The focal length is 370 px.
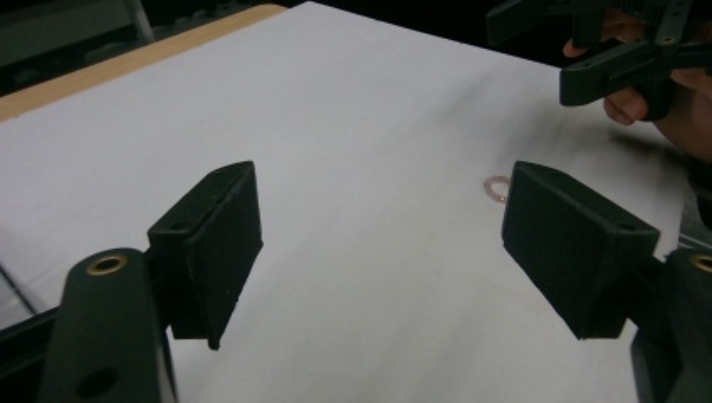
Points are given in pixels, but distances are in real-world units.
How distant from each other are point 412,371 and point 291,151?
0.196 m

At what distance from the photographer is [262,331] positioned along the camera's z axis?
0.197m

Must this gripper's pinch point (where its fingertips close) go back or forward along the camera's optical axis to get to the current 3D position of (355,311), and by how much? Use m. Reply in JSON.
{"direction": "forward", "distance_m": 0.098}

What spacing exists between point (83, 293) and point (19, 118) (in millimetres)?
394

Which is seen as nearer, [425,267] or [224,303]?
[224,303]

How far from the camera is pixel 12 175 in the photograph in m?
0.283

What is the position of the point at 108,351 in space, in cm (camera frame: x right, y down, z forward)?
(-3.5, 2.1, 5.1)

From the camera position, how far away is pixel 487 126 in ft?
1.081

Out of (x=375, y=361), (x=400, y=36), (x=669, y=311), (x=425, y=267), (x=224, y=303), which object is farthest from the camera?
(x=400, y=36)

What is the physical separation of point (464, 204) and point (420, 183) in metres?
0.036

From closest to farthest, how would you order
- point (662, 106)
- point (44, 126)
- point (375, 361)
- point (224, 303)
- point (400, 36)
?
1. point (224, 303)
2. point (375, 361)
3. point (662, 106)
4. point (44, 126)
5. point (400, 36)

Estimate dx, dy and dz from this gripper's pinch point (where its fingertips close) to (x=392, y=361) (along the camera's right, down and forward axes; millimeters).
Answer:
(14, 87, 78)

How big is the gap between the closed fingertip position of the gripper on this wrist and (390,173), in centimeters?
18.1

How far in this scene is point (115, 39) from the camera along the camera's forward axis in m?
1.755

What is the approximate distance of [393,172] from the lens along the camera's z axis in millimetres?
288

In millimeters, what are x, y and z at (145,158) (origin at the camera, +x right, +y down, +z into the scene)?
(-174, -36, 300)

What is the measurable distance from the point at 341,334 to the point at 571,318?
13.4cm

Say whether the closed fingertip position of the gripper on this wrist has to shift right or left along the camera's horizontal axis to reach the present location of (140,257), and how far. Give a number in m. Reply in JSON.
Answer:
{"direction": "left", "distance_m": 0.047}

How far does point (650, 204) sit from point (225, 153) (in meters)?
0.328

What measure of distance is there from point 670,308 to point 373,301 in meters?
0.158

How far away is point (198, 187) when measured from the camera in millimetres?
90

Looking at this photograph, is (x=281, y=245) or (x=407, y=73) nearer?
(x=281, y=245)

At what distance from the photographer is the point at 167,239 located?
0.232ft

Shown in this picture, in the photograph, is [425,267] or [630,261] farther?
[425,267]

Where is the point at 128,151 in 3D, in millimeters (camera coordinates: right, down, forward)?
(-192, -42, 305)

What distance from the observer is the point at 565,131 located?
12.77 inches

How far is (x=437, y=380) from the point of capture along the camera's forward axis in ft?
0.589
